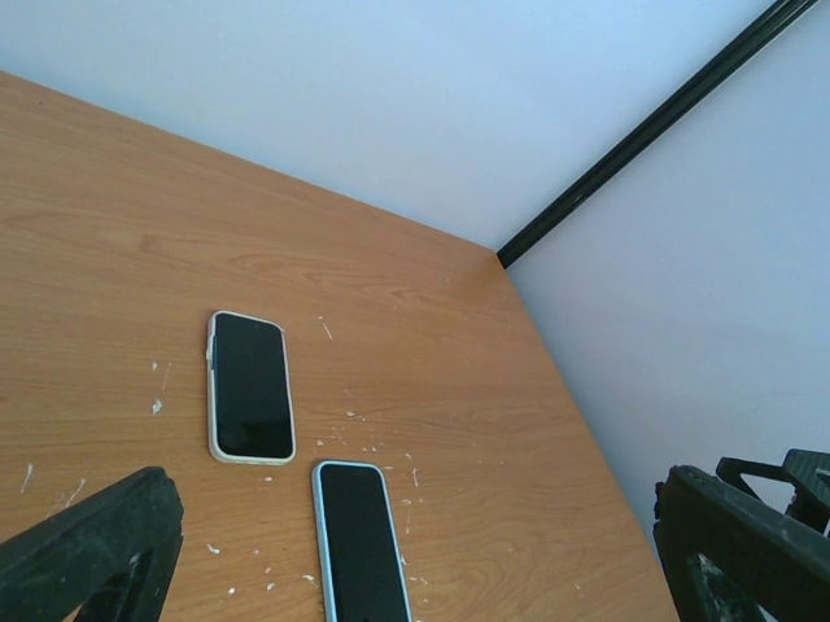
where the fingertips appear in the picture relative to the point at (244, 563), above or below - above
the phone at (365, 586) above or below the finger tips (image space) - below
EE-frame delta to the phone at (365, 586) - left by 41 mm / down by 306 mm / forward by 210 mm
